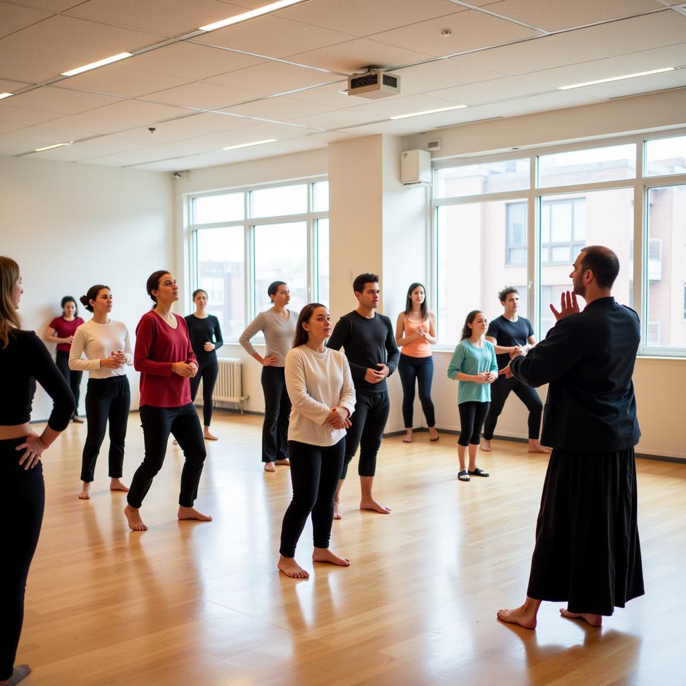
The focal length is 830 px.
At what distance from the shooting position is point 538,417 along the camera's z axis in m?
8.35

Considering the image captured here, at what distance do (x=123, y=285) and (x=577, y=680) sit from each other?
954 centimetres

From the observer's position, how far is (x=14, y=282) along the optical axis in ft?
9.88

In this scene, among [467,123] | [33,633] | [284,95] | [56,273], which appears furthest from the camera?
[56,273]

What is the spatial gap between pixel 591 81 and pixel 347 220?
130 inches

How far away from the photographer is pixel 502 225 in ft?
29.7

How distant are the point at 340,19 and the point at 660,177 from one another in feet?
13.0

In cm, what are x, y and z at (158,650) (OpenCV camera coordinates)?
(-78, 130, 351)

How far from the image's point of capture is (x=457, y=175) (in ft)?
30.8

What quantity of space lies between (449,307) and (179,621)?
6.36 meters

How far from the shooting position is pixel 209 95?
7.22m

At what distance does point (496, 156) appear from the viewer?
892 centimetres

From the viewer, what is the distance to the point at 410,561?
475cm

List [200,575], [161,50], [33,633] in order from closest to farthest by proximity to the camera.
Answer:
[33,633]
[200,575]
[161,50]

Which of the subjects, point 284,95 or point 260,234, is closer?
point 284,95

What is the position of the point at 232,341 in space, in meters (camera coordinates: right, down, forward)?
(-1.57, -0.01, 11.82)

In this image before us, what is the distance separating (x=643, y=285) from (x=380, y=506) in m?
3.67

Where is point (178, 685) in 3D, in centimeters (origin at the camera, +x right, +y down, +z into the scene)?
(-63, 131, 316)

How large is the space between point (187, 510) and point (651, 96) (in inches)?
215

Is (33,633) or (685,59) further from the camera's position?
(685,59)

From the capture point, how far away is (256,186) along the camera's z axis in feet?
37.3

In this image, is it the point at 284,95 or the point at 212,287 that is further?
the point at 212,287

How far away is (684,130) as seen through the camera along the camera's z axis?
24.6 ft
